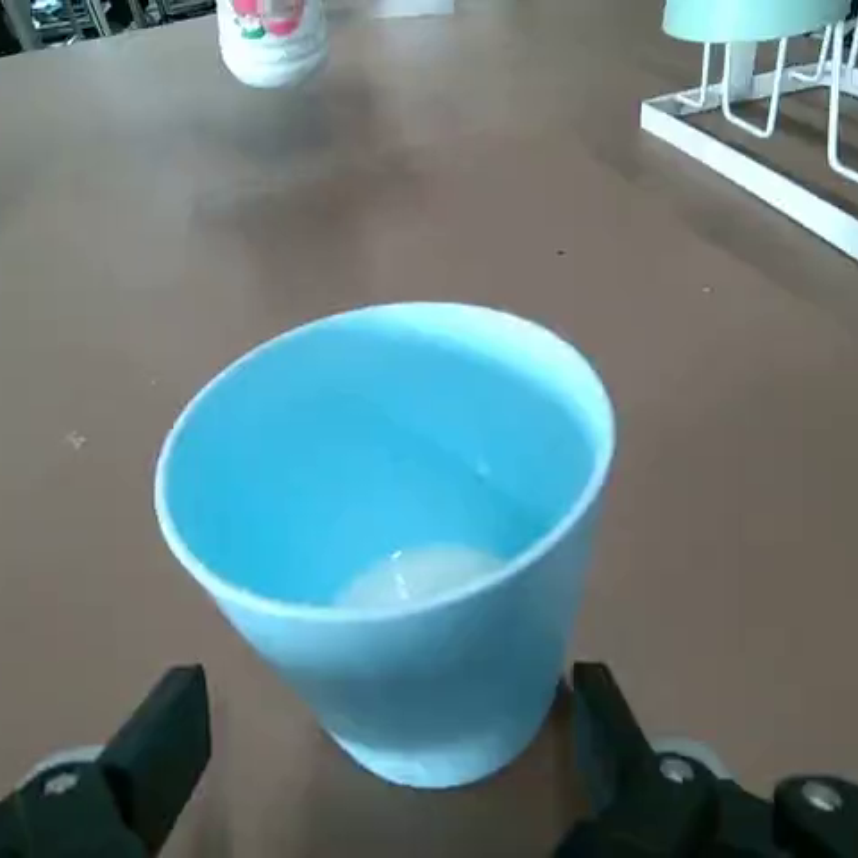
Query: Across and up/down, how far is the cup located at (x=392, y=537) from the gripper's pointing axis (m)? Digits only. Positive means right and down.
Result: [-0.002, -0.025]
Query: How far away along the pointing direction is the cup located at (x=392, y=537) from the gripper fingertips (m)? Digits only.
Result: 0.024
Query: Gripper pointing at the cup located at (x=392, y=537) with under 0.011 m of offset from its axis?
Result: no
